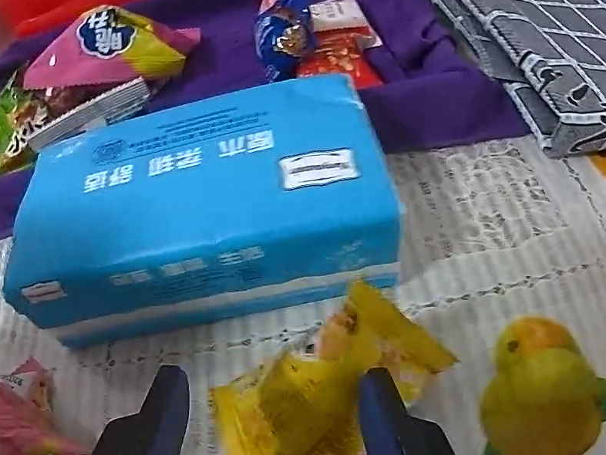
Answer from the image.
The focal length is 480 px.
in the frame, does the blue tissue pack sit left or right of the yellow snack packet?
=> Left
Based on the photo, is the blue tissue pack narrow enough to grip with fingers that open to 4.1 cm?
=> No
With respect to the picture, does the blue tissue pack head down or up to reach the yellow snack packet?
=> Down
